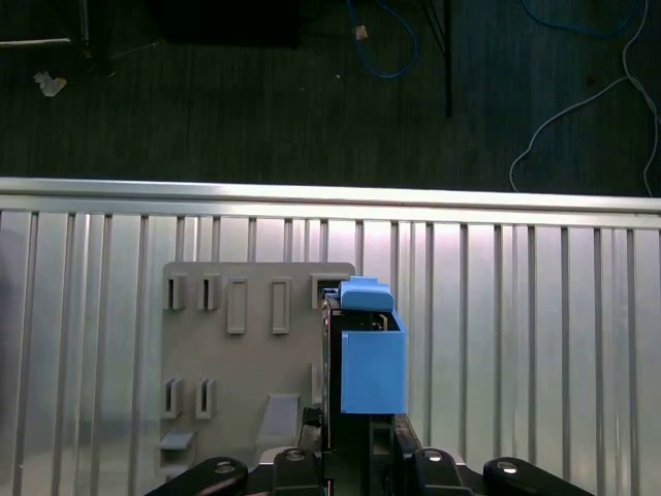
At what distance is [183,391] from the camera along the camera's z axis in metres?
0.428

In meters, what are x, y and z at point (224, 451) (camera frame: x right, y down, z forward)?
(-0.113, 0.209, 0.430)

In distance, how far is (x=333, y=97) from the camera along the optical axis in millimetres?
1284

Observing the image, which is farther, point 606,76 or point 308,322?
point 606,76

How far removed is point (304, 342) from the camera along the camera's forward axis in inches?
17.28

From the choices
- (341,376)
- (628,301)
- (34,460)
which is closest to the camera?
(341,376)

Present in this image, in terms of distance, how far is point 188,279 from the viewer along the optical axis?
1.420 ft

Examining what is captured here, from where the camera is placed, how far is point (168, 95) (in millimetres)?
1263

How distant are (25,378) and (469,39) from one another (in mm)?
1440

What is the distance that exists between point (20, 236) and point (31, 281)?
0.051 metres

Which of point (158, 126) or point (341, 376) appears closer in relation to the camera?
point (341, 376)

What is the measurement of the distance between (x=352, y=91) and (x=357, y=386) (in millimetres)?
1293

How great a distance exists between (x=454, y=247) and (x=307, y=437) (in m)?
0.371

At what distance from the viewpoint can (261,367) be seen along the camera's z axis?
43.6 centimetres

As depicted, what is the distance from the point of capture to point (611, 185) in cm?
131.8

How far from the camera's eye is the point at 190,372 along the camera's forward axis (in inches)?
17.02

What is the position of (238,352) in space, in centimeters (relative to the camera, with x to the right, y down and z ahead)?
(-9.9, 10.6, 43.6)

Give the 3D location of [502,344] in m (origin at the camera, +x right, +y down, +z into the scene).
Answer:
(0.194, 0.103, 0.459)

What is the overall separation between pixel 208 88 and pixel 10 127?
0.613m

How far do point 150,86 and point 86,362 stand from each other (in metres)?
1.086

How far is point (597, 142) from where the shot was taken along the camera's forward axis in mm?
1325

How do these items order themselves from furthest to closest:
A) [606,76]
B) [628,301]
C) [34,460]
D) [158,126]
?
[606,76], [158,126], [628,301], [34,460]
